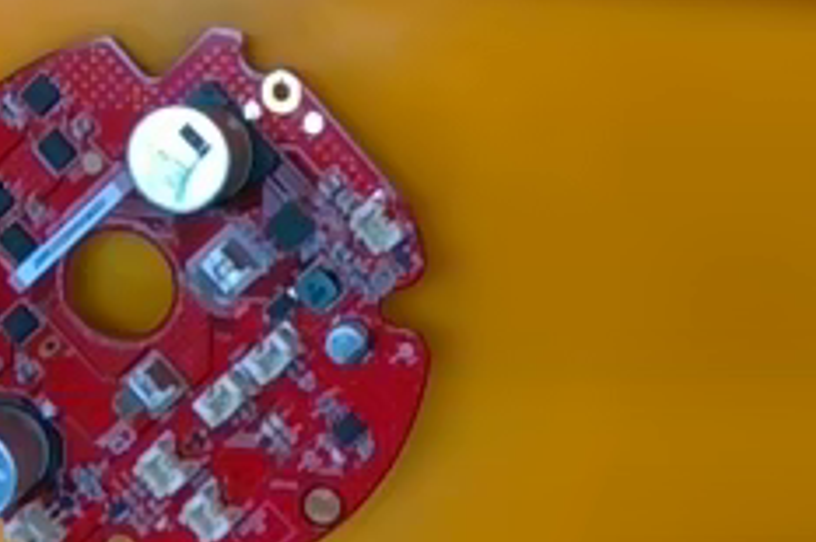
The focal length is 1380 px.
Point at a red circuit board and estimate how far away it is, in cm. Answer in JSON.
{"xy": [302, 452], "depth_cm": 23.3}
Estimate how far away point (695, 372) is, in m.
0.25
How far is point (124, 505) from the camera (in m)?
0.24
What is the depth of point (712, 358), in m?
0.24
